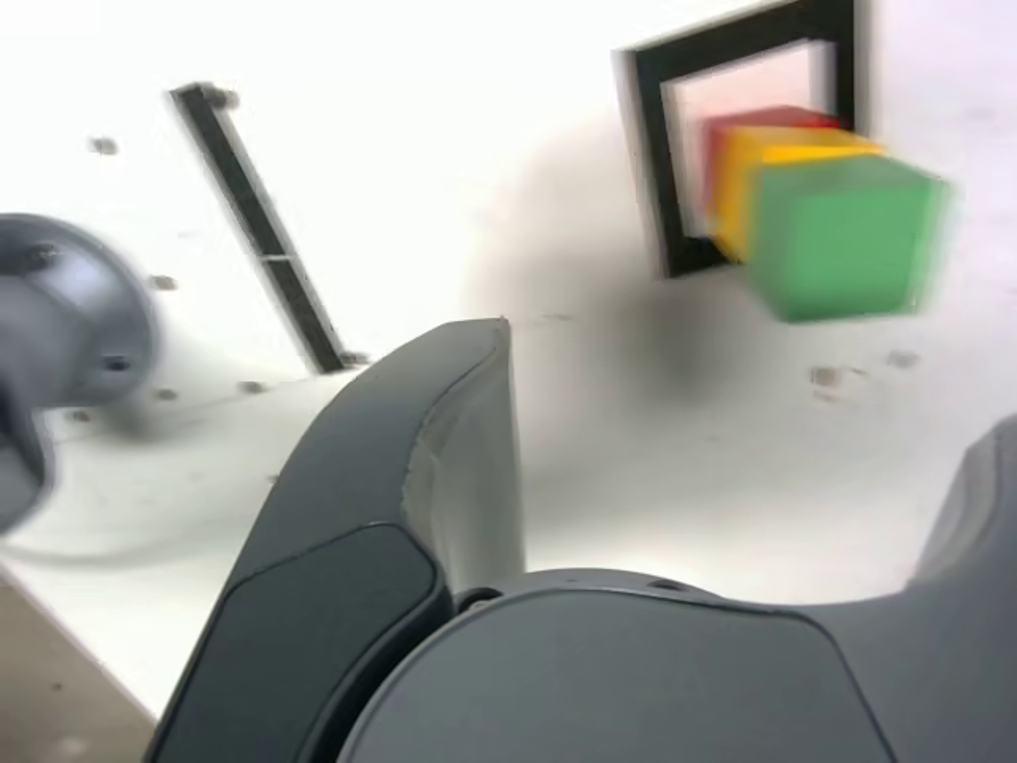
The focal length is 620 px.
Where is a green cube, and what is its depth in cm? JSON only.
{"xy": [842, 229], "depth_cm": 17.0}
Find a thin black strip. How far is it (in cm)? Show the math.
Pixel: (210, 126)
Edge pixels: (190, 85), (333, 370)
Size in the image = √((333 - 190)² + (370 - 85)²) = 319 px
Actual size ≈ 14.8 cm
Distance from the camera = focal length × actual size / size in the image = 620 × 14.8 / 319 = 28.8 cm
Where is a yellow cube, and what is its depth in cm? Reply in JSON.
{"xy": [754, 147], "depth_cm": 21.0}
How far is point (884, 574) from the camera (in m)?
0.407
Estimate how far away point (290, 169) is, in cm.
28.3
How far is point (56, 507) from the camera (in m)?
0.395
